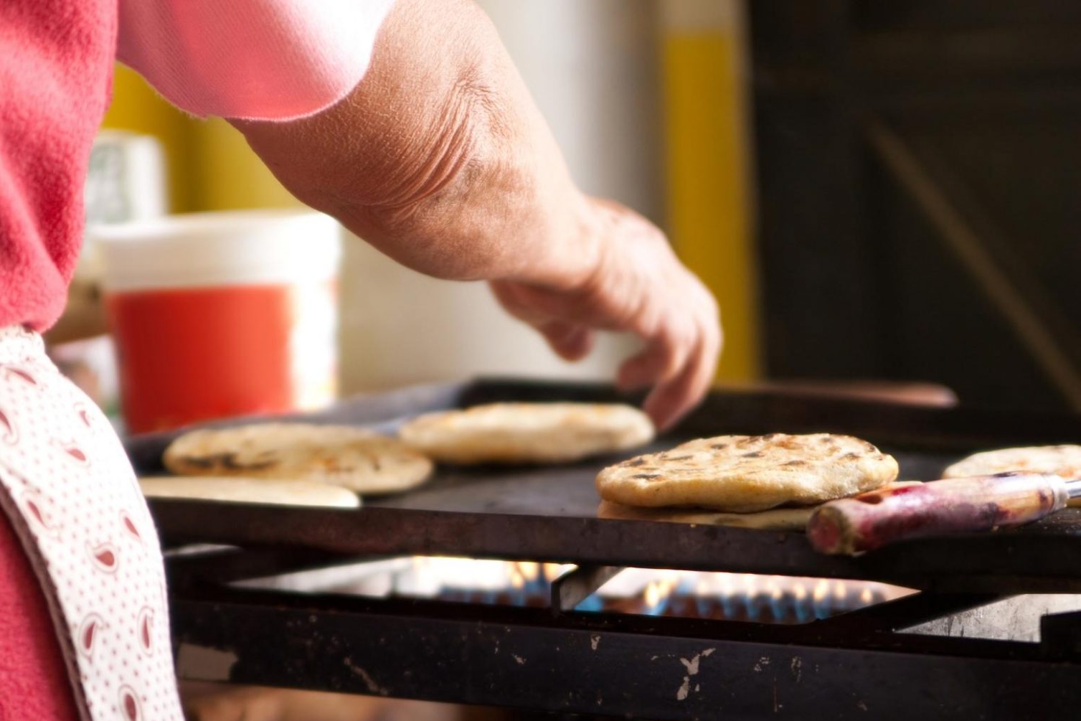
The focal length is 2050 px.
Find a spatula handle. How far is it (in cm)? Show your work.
Position in the image: (935, 509)
Edge pixels: (808, 531), (1064, 489)
Size in the image = √((1064 - 808)² + (531 - 489)²) = 259 px
Physical size ≈ 10.4 cm
Distance = focal length · physical size / size in the image = 2050 · 10.4 / 259 = 82.3 cm
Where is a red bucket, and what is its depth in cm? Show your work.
Position in the image: (222, 314)
Edge pixels: (112, 331), (335, 295)
Size in the image = √((335 - 112)² + (331 - 295)²) = 226 px
Physical size ≈ 17.2 cm
Distance = focal length · physical size / size in the image = 2050 · 17.2 / 226 = 156.0 cm
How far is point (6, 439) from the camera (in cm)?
77.1
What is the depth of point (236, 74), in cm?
84.7
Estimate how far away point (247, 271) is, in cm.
154.1
